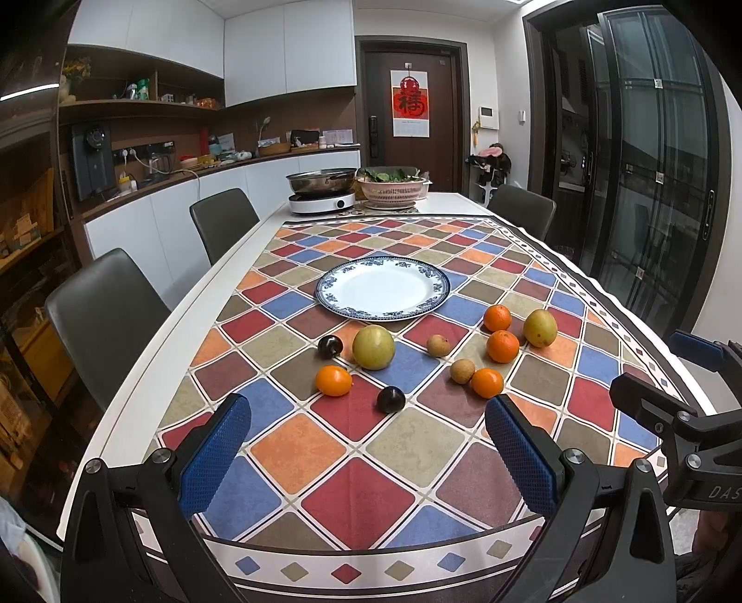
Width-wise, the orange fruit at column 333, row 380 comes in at 1.5 inches.
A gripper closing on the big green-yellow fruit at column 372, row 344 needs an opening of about 1.8 inches.
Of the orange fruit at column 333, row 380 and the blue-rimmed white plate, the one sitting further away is the blue-rimmed white plate.
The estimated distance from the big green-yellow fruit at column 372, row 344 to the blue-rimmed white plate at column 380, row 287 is 7.5 inches.
